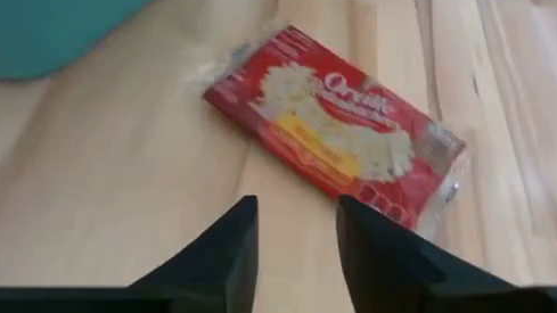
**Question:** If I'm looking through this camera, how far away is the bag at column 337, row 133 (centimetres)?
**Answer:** approximately 24.3 cm

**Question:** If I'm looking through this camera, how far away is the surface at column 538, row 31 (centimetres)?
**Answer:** approximately 38.2 cm

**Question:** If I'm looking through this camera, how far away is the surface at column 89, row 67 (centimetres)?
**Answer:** approximately 24.9 cm

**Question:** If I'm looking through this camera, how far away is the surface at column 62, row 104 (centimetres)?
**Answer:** approximately 23.1 cm

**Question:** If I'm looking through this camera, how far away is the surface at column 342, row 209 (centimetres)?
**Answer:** approximately 9.9 cm

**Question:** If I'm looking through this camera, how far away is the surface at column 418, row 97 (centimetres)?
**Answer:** approximately 29.9 cm

